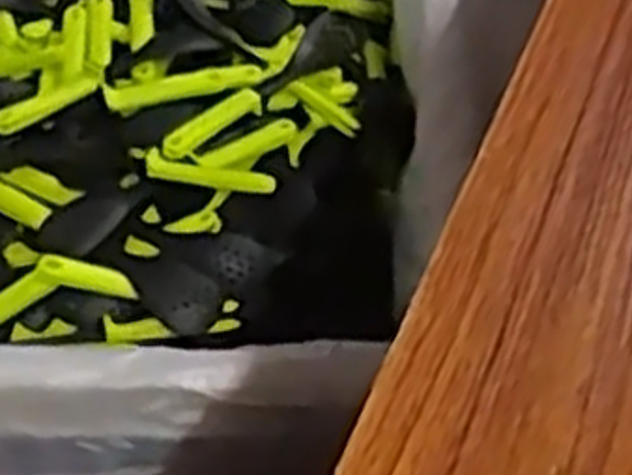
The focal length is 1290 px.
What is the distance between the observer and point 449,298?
413 mm

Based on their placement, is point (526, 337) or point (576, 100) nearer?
point (526, 337)

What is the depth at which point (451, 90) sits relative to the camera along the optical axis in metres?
0.79

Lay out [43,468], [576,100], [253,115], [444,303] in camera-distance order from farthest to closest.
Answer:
1. [253,115]
2. [43,468]
3. [576,100]
4. [444,303]

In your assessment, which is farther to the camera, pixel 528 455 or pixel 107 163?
pixel 107 163

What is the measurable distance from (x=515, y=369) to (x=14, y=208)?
46.9 centimetres

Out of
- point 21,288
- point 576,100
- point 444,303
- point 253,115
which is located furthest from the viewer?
point 253,115

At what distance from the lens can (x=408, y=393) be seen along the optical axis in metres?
0.39

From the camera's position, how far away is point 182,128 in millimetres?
799

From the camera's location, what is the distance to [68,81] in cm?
82.6

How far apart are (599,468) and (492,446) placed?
0.03 m

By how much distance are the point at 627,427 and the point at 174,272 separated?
1.343ft

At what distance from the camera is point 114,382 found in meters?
0.64

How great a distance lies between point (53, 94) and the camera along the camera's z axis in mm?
817

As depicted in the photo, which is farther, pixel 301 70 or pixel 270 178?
pixel 301 70

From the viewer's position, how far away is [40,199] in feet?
2.59

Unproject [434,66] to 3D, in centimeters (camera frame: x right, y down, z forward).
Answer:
(7.4, -10.6, 80.5)

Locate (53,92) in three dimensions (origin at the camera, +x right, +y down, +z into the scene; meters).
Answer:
(-0.161, -0.089, 0.817)

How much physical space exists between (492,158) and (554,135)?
2.8cm

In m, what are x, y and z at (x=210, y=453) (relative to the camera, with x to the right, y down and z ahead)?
(-0.056, 0.114, 0.683)

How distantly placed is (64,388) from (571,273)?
12.12 inches

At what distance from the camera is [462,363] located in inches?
15.57

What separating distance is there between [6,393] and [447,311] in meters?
0.31
